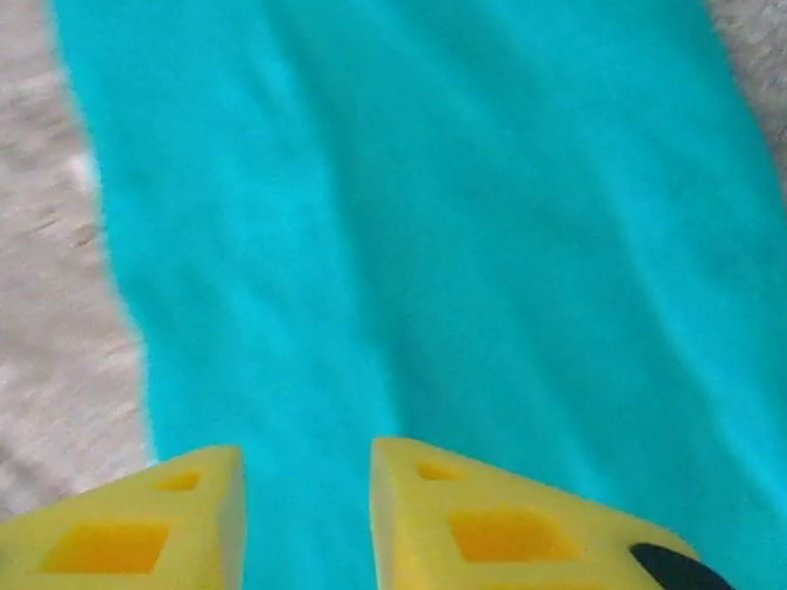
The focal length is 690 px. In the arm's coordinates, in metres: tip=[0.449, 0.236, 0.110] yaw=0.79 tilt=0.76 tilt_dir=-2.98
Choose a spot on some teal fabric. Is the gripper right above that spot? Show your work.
Teal fabric: pixel (442, 189)
Spot straight below the gripper: (533, 352)
Error right in the picture ≈ -0.022 m
Error up in the picture ≈ 0.040 m
Picture right, in the arm's axes = (cos(yaw), sin(yaw)) = (cos(0.79), sin(0.79)) = (0.704, 0.710)
Picture up, in the arm's axes = (-sin(yaw), cos(yaw)) = (-0.710, 0.704)
Move = error right × picture right + error up × picture up = -0.022 × (0.704, 0.710) + 0.040 × (-0.710, 0.704) = (-0.044, 0.013) m
Target = tip + move = (0.449, 0.236) + (-0.044, 0.013) = (0.405, 0.249) m
Distance to move = √((-0.044)² + 0.013²) = 0.046 m
Lined up (within 0.02 m)? 0.046 ≥ 0.02, so no
